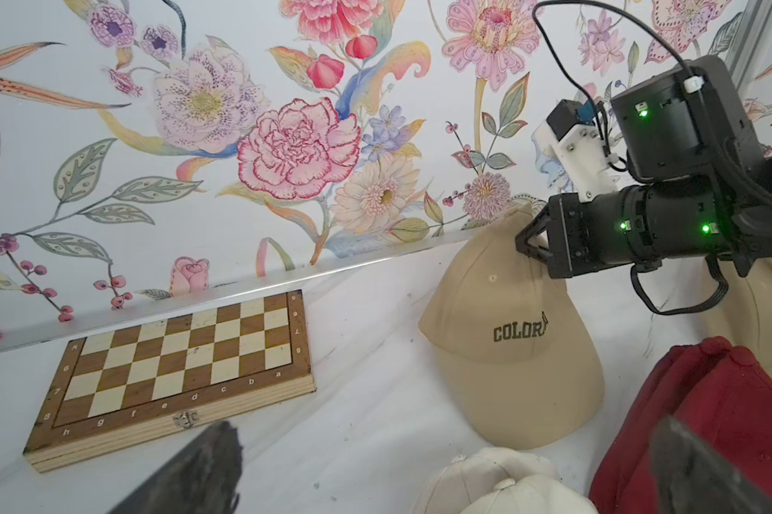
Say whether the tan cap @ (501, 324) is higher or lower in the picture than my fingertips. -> Higher
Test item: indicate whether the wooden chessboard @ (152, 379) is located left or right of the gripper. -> Left
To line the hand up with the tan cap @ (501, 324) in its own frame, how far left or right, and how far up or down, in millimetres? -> 54 mm right / 204 mm down
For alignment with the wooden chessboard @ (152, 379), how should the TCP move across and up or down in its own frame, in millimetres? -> 291 mm left / 239 mm down
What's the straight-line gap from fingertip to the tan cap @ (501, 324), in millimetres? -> 341 mm
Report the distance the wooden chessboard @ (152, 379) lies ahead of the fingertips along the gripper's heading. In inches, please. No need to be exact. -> 9 in
